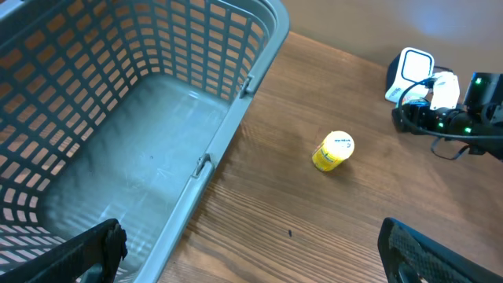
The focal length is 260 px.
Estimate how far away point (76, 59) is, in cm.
38.1
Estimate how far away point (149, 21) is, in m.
0.448
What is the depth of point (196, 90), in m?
0.553
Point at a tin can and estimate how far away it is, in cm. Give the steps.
Pixel: (332, 152)
Edge pixels: (323, 141), (342, 160)
Size in pixels = sqrt((342 - 323)**2 + (160 - 141)**2) = 27 px
True size ~ 5.1 cm
Distance = focal length * true size / size in pixels = 260 * 5.1 / 27 = 49.1 cm
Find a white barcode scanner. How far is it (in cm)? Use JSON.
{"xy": [411, 67], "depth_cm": 63.6}
